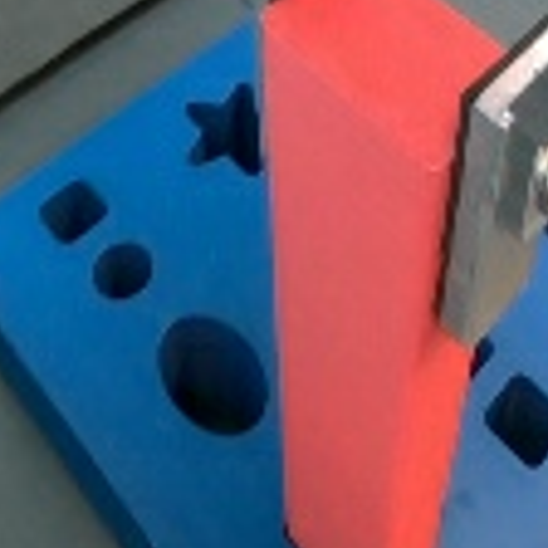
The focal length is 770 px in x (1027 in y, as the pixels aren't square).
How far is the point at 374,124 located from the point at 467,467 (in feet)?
0.47

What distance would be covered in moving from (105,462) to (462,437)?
11.7cm

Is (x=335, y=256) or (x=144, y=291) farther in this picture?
(x=144, y=291)

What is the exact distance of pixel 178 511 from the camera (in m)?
0.24

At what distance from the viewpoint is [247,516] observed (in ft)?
0.78

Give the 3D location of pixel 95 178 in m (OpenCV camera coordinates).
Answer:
(-0.071, -0.028, 0.318)

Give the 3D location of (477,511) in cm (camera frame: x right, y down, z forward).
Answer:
(6.5, 5.7, 23.6)

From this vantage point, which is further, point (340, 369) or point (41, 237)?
point (41, 237)

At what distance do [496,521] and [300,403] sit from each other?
0.280 feet

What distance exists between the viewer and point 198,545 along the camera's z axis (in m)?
0.23

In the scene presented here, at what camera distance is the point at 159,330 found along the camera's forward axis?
27.4 centimetres

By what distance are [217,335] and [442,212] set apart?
166 millimetres

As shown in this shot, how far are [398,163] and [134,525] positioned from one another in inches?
6.17

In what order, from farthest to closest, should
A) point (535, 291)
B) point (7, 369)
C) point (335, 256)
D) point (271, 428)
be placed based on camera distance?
point (7, 369)
point (535, 291)
point (271, 428)
point (335, 256)

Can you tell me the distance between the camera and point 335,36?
134mm

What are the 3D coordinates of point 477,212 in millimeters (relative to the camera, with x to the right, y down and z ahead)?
(32, -7, 120)

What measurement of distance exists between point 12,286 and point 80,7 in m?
0.19

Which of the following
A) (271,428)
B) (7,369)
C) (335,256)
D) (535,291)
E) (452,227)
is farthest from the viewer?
(7,369)

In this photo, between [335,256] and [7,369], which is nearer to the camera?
[335,256]

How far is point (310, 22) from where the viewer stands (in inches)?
5.37

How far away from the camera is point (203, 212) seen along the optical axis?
1.009ft

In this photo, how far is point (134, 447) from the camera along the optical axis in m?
0.25

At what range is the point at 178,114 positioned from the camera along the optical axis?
0.34 m
